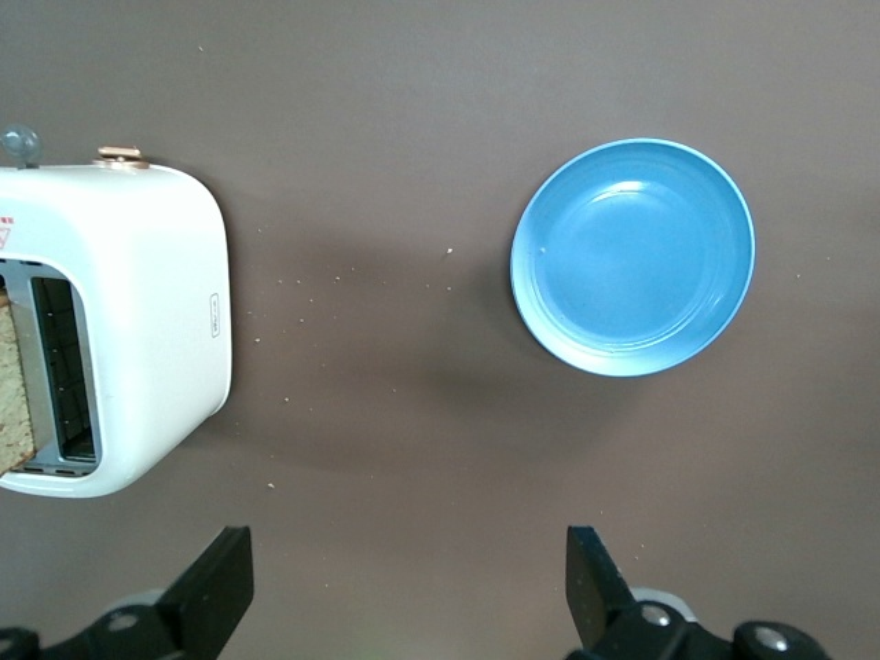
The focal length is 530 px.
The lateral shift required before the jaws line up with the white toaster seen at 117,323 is 19.5cm to the left.
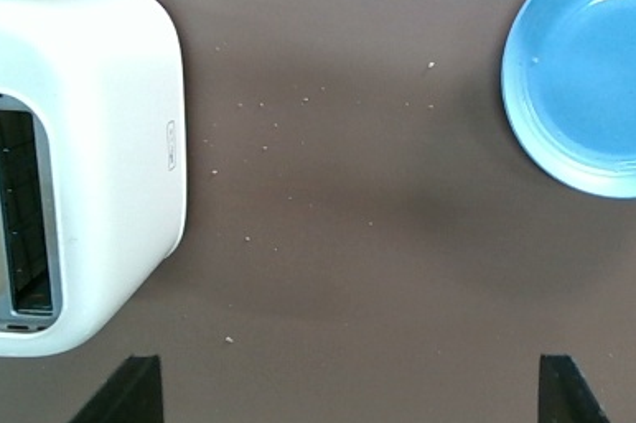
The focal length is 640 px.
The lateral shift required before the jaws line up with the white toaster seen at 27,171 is 21.1cm to the left.
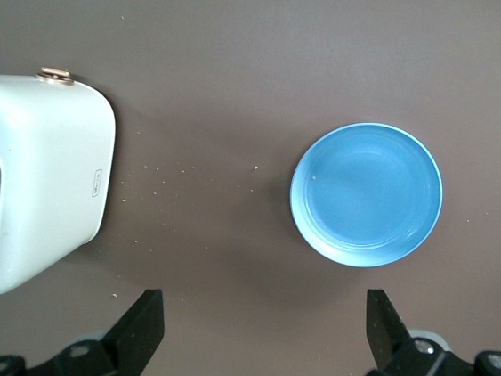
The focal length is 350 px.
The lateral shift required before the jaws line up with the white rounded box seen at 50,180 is 23.7cm to the left.
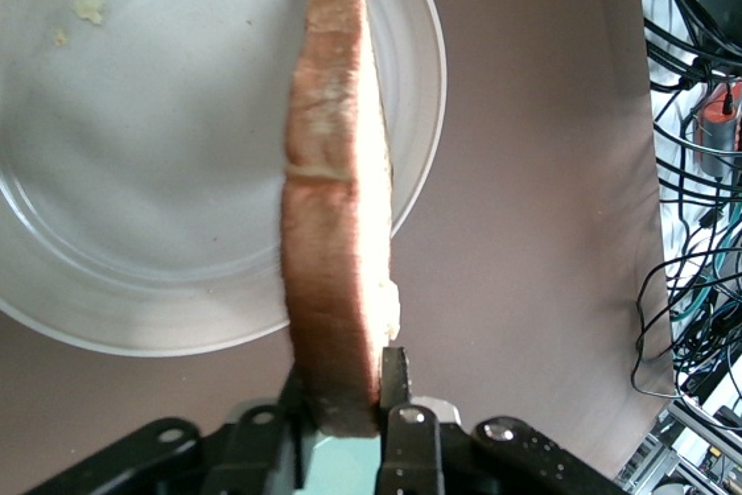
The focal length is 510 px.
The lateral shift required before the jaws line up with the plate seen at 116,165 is 9.1cm to the left.
